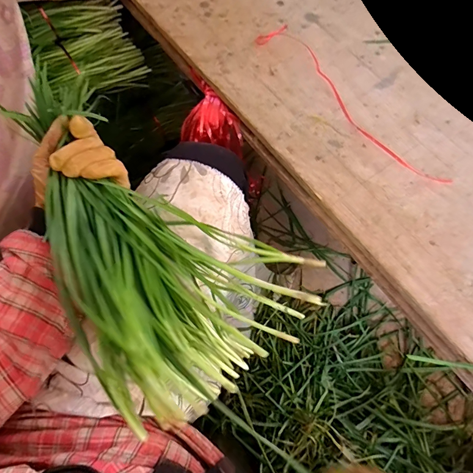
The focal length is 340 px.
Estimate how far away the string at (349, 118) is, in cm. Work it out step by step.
Edge pixels: (269, 32), (443, 184)
Actual span ≈ 30.6 cm
Span in the image = sqrt((443 - 269)^2 + (184 - 32)^2) = 231 px
Distance = focal length * actual span / span in the image = 340 * 30.6 / 231 = 45.0 cm
